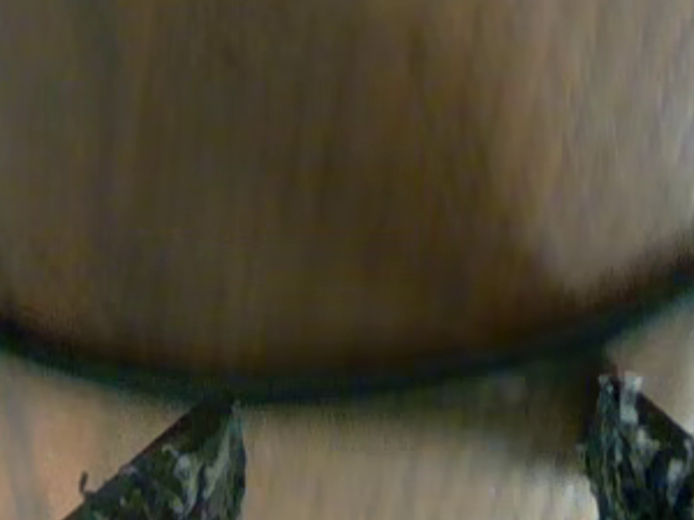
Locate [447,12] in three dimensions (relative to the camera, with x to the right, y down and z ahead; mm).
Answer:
(12, -28, 83)

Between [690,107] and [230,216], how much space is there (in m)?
0.059

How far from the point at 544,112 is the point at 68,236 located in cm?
6.7

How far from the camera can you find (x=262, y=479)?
116 mm

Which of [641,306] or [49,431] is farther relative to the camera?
[49,431]

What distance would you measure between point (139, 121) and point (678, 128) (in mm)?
67

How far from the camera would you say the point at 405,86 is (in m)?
0.088

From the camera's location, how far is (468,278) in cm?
9.6

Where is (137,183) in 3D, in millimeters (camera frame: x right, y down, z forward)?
(-28, -10, 102)

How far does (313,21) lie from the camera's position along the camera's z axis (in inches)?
3.46

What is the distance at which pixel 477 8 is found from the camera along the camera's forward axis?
0.082 meters

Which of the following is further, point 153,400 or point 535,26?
point 153,400

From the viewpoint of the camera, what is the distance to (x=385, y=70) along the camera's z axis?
0.088 meters

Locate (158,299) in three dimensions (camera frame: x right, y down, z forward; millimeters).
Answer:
(-26, 5, 108)

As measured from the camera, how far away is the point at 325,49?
0.291 ft

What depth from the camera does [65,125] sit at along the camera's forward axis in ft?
0.334

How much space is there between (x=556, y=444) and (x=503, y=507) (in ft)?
0.043

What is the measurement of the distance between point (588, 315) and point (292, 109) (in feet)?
0.148

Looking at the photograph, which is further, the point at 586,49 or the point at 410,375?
the point at 410,375

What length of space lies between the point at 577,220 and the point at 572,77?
0.017 meters

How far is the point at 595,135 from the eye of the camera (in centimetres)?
8.4
